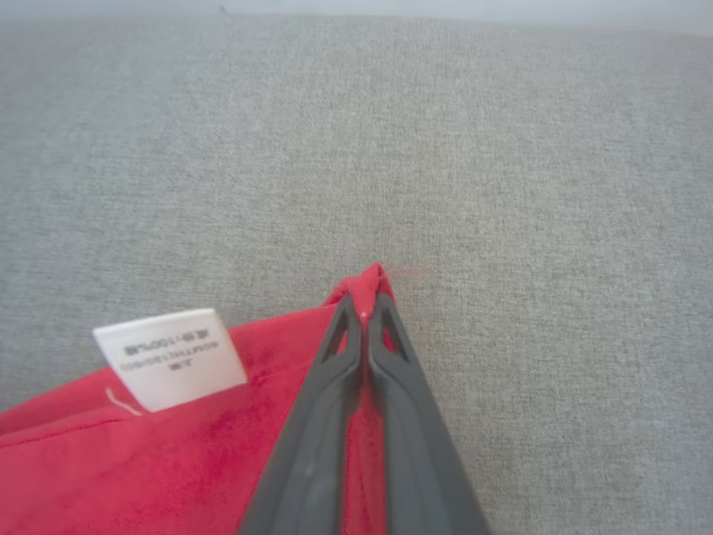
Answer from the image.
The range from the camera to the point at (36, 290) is fifteen centimetres.
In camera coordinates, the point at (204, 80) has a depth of twenty centimetres.
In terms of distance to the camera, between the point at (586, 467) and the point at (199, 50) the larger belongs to the point at (199, 50).
